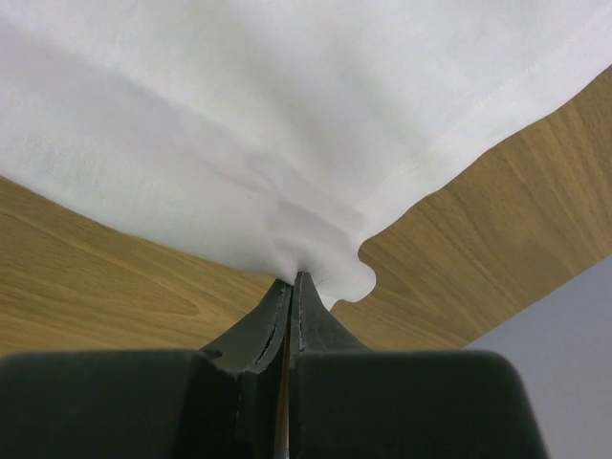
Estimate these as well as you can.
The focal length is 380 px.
the spot at pixel (117, 327) ↔ the spot at pixel (412, 326) distance (centimeters): 18.8
farther from camera (the spot at pixel (548, 86) vs the spot at pixel (320, 322)): spot at pixel (548, 86)
the spot at pixel (440, 223) distance from viewpoint (centimeters): 20.4
closer to viewer the spot at pixel (117, 327) vs the spot at pixel (22, 47): spot at pixel (22, 47)
Distance (the spot at pixel (320, 322), the spot at pixel (190, 173)) (centimeters): 8.6
the spot at pixel (190, 173) depth value (centimeters): 14.8
